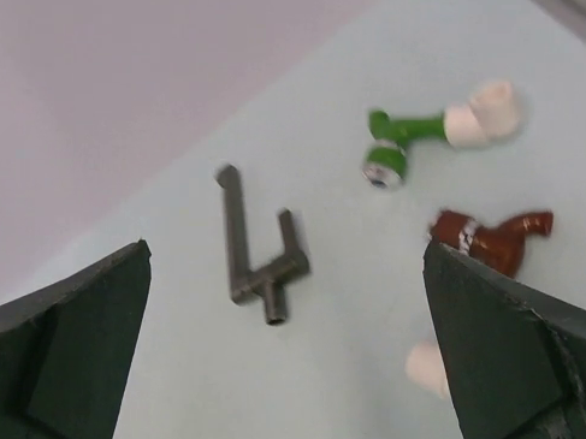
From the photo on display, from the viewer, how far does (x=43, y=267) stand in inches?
33.37

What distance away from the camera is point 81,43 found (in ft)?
1.825

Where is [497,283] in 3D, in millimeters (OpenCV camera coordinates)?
(47, 14, 108)

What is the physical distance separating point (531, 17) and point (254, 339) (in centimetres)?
40.7

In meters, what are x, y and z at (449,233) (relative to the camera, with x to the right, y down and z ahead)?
(0.116, 0.011, 0.350)

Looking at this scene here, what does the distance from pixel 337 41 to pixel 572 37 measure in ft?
0.934

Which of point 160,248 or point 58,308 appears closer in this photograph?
point 58,308

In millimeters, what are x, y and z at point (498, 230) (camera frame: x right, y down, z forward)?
(148, 8, 339)

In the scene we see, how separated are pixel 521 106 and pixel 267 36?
34.1 cm

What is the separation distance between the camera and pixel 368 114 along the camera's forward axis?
475mm

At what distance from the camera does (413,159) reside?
0.445m

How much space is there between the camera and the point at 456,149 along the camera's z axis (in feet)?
1.380

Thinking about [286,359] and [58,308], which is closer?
[58,308]

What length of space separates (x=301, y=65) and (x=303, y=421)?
441mm

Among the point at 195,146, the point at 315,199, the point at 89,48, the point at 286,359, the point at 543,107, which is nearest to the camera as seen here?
the point at 543,107

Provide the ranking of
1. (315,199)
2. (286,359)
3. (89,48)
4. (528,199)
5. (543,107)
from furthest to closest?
(89,48) → (315,199) → (286,359) → (543,107) → (528,199)

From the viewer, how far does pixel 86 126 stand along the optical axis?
0.647m

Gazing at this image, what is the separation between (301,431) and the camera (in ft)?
1.301

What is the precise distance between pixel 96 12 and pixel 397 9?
35.5 centimetres

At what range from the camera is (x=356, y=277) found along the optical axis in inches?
16.87

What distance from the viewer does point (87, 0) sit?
1.707 ft

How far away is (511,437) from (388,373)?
0.289m
